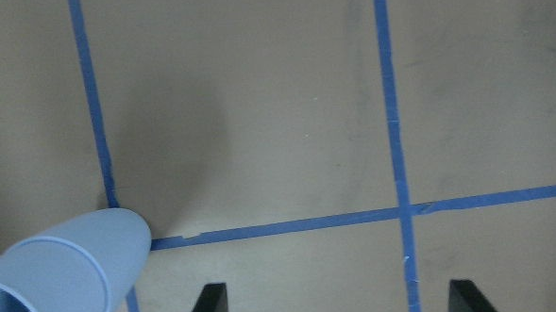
The lateral offset of the cups at 65,289 from the gripper fingertips is 149 mm left.
Relative to the camera, the cups at 65,289 sits at a depth of 251 mm.
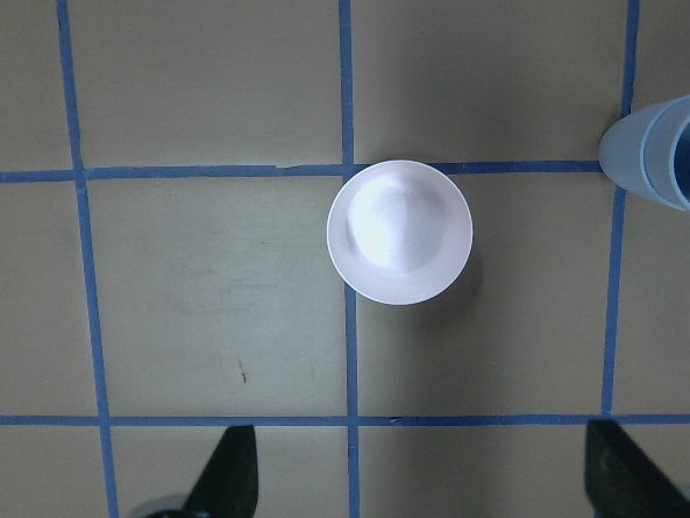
The lateral offset of the cups at 687,158 from the gripper fingertips is 235 mm right.
Relative to the camera, the pink bowl at 399,231 sits at a depth of 481 mm.
